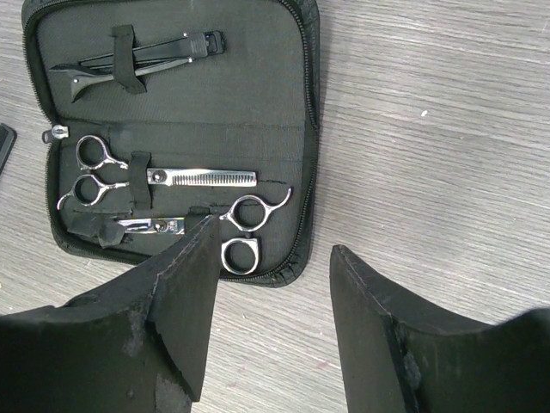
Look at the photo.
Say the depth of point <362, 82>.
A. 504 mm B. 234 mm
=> B
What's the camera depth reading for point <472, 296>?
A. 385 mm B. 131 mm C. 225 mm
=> C
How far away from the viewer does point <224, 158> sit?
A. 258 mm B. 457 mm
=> A
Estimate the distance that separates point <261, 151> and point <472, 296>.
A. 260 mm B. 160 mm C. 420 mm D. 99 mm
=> B
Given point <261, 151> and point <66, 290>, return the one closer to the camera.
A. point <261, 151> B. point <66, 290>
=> A
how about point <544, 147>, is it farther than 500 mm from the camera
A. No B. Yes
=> A
